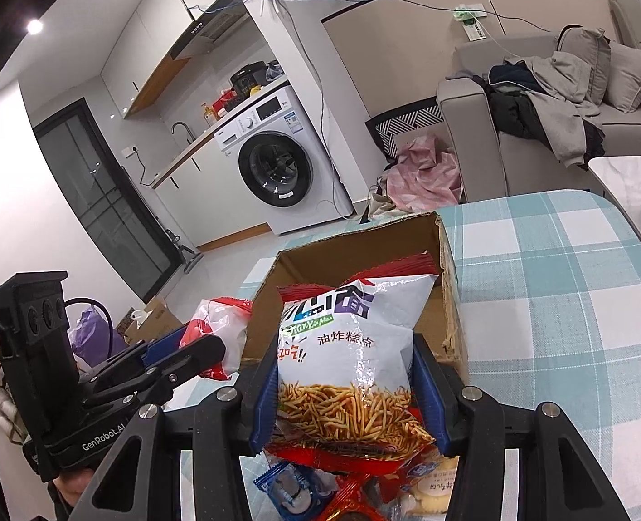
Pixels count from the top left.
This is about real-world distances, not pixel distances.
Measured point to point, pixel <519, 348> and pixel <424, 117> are 203 cm apart.
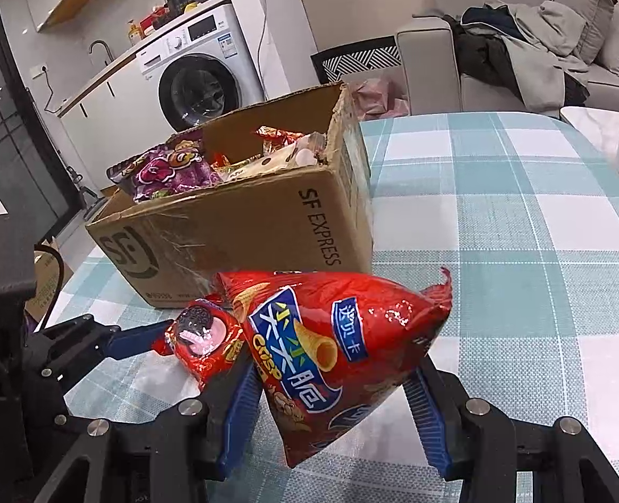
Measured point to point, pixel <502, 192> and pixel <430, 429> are 30 cm apart.
